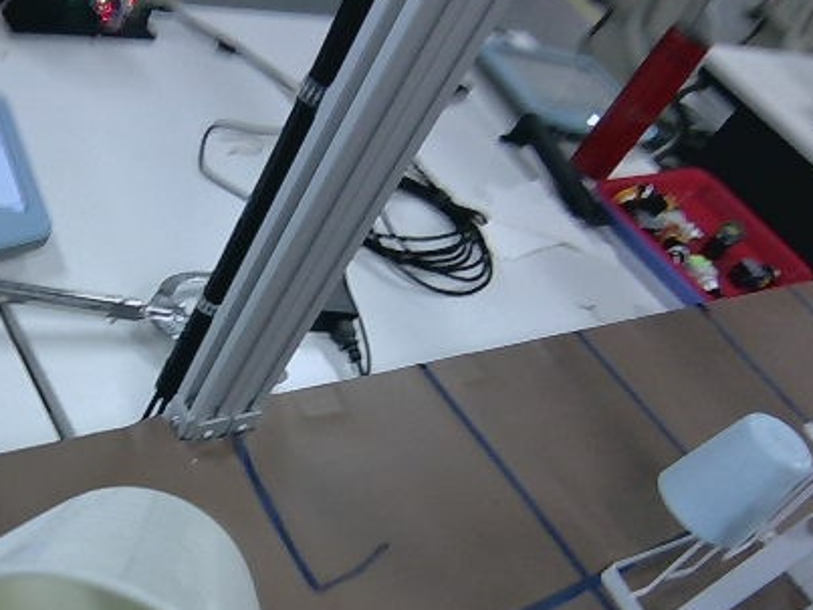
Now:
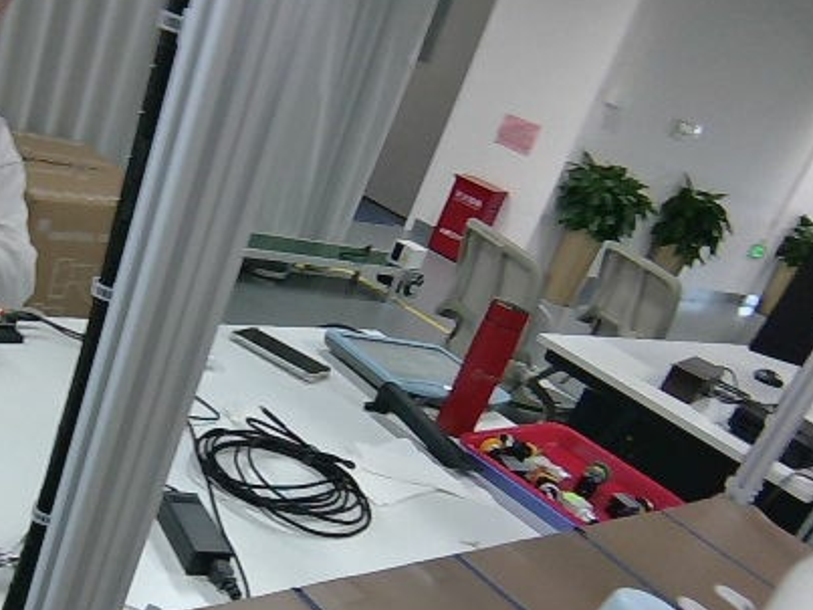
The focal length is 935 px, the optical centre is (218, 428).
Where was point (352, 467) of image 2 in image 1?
[484, 222]
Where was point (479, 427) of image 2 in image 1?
[617, 172]
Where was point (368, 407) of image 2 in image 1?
[504, 138]
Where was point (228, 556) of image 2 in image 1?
[353, 316]
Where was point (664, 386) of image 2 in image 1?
out of view
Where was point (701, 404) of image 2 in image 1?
out of view
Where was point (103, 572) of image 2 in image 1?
[258, 369]
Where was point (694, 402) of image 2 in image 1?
out of view
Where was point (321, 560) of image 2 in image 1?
[439, 321]
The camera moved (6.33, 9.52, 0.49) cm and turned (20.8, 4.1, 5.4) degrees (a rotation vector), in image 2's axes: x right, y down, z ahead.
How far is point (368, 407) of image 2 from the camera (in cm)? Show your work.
Match in image 1: (504, 138)
Lens distortion: small
With the camera's turn undone = (504, 138) rotated by (-20.8, -4.1, -5.4) degrees = (409, 467)
Shift in y = 467 - 407 = 60 px
Pixels from centre = 467 - 428 = 39 px
Depth = (focal length × move down - pixels from centre × move ahead) / shift = (935 × 9.52 - 39 × 0.49) / 60 = (8901.2 - 19.11) / 60 = 8882.09 / 60 = 148.0 cm
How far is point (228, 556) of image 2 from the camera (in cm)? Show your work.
Match in image 1: (353, 316)
Lens distortion: small
With the camera's turn undone = (353, 316) rotated by (-20.8, -4.1, -5.4) degrees = (292, 650)
Shift in y = 650 - 556 = 94 px
Pixels from centre = 650 - 428 = 222 px
Depth = (focal length × move down - pixels from centre × move ahead) / shift = (935 × 9.52 - 222 × 0.49) / 94 = (8901.2 - 108.78) / 94 = 8792.42 / 94 = 93.5 cm
